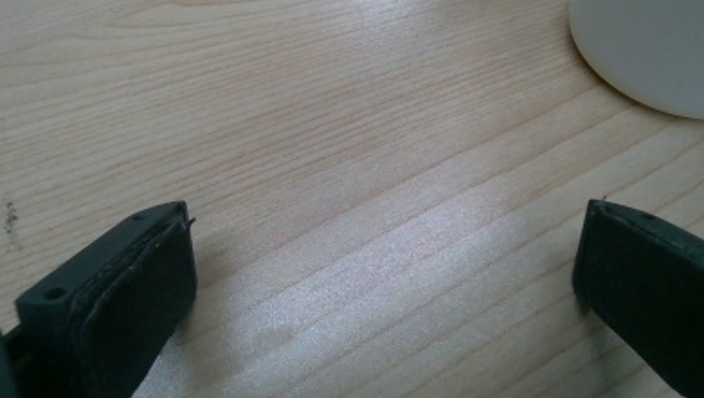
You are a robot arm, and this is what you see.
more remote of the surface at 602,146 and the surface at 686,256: the surface at 602,146
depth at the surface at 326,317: 103mm
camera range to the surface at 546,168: 123mm
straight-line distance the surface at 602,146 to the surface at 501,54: 46mm
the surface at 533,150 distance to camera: 126mm
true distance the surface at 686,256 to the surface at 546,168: 60mm
